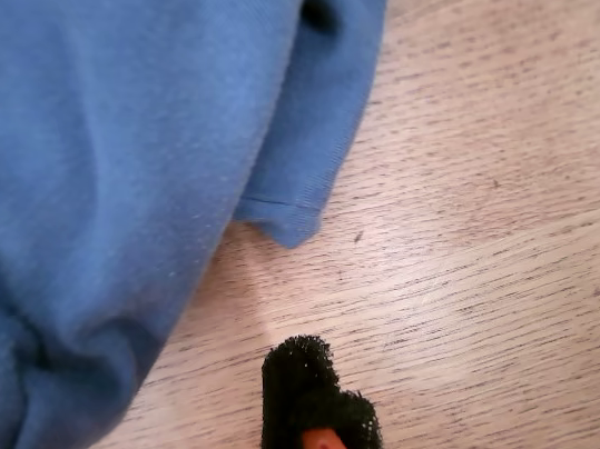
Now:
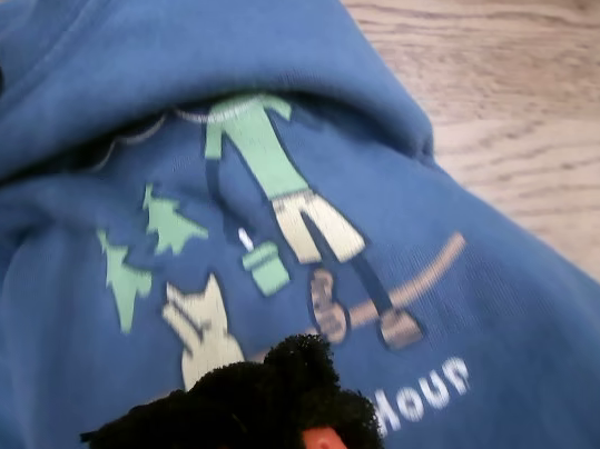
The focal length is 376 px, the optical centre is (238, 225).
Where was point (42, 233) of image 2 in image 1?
out of view
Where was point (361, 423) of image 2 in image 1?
on the gripper
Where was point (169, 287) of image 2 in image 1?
out of view
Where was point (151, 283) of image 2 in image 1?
out of view
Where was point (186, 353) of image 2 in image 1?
out of view
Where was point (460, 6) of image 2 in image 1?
out of view
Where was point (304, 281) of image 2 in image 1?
out of view
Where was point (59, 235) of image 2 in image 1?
out of view
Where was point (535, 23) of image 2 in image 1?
out of view
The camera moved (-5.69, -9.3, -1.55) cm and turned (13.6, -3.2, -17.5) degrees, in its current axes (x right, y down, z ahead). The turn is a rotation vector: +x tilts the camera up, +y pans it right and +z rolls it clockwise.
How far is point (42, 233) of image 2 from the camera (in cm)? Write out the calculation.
In image 1: out of view, so can't triangulate
Estimated depth ≈ 14.4 cm
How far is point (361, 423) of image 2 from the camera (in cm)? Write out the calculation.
In image 1: it moves with the camera, so can't triangulate
Estimated depth ≈ 7.6 cm
